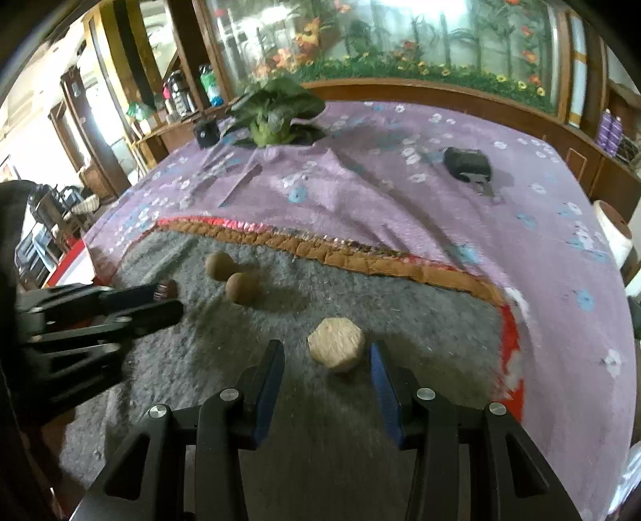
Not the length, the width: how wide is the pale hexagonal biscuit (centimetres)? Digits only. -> 2.9
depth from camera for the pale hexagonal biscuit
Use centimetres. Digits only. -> 12.0
